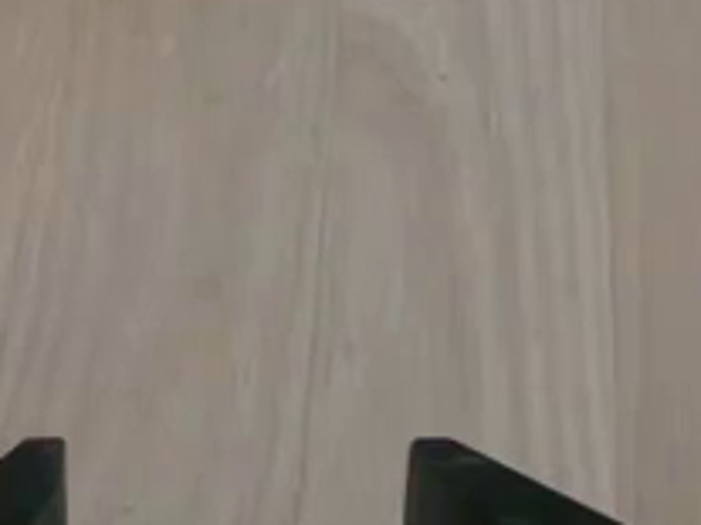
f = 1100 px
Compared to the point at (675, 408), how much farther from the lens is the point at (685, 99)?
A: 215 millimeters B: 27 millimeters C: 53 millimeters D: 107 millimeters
B
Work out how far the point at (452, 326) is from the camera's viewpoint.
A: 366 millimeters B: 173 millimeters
B
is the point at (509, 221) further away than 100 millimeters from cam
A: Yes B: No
A
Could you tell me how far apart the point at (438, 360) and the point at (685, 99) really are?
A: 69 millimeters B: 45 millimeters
A
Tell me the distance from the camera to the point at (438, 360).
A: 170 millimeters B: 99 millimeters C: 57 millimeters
A
